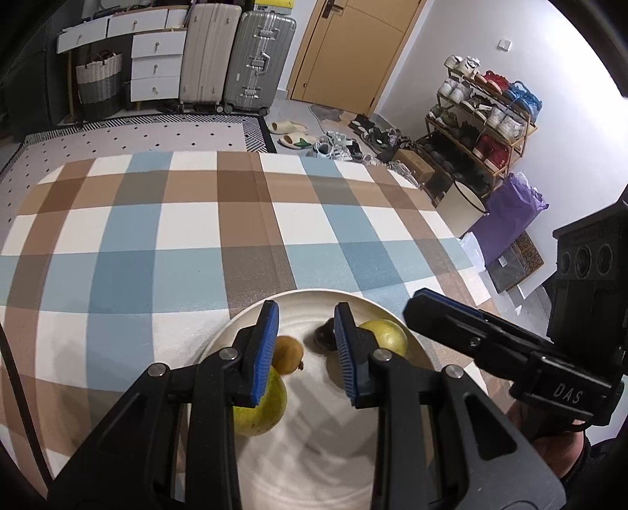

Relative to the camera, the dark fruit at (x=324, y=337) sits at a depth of 7.0 in.
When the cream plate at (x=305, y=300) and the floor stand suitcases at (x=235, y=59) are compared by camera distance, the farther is the floor stand suitcases.
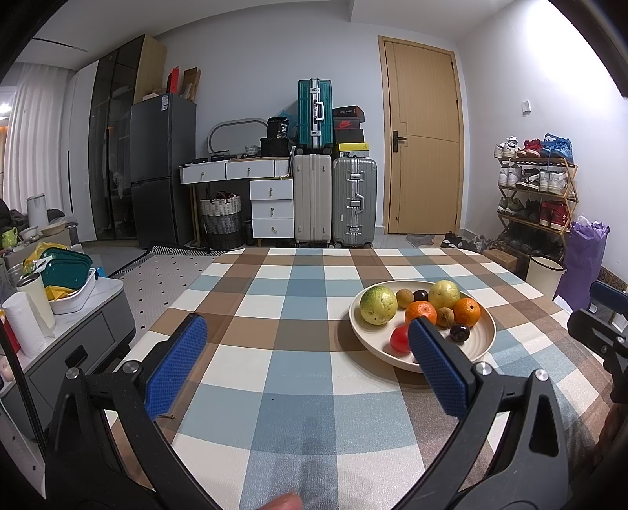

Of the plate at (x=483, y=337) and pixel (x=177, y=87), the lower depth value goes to the plate at (x=483, y=337).
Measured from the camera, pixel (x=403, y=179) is 88.5 in away.
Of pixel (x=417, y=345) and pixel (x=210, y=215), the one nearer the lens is pixel (x=417, y=345).
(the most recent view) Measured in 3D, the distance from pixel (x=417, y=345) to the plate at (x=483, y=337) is 9.2 in.
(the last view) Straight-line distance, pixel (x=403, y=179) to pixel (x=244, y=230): 63.9 in.
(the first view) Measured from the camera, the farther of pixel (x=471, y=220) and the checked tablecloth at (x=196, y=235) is pixel (x=471, y=220).
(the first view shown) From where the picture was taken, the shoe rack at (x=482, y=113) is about 37.5 in away.
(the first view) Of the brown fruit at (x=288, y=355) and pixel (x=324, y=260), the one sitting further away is pixel (x=324, y=260).
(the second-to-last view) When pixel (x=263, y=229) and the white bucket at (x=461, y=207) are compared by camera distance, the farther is the white bucket at (x=461, y=207).
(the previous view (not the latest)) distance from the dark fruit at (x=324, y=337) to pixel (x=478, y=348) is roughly 4.5 in
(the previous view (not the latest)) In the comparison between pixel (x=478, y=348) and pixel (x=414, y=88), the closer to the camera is pixel (x=478, y=348).
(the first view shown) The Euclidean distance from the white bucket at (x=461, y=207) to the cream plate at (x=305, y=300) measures 45.6 in.
